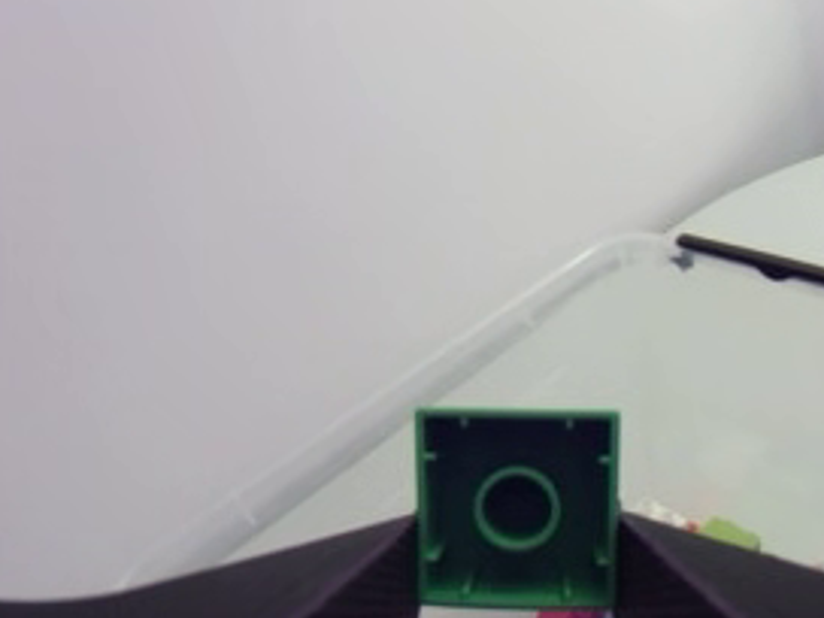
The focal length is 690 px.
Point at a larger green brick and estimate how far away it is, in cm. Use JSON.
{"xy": [519, 465], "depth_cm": 10.3}
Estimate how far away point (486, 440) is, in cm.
10.4
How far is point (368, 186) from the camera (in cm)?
49.6
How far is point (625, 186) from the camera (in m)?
0.664
